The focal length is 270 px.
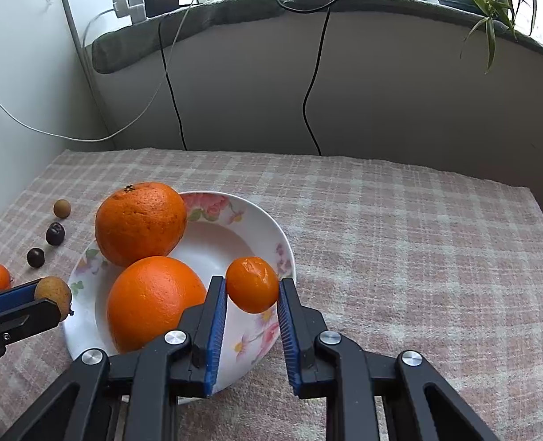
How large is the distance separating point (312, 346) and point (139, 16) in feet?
1.806

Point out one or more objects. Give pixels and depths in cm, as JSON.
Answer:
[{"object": "small orange mandarin", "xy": [252, 284], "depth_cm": 11.0}]

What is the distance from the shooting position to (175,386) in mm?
62

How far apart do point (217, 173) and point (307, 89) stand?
0.188m

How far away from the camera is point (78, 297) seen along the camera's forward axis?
0.549 feet

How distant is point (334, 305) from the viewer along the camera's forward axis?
0.183 metres

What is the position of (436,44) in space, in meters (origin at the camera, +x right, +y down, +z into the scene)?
(0.232, -0.235, 0.263)

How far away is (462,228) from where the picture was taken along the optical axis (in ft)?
0.706

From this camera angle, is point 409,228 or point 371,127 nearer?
point 409,228

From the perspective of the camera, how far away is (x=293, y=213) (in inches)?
9.88

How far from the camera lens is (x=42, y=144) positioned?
15.30 inches

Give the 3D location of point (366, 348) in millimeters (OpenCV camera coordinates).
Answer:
(63, 83, 157)

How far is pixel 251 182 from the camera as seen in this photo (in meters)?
0.289

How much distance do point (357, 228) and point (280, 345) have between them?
0.121 metres

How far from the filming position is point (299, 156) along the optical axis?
31.9 centimetres

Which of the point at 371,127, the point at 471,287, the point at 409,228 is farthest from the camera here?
the point at 371,127

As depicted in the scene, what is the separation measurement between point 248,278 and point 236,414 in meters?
0.094

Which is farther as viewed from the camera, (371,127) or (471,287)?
(371,127)
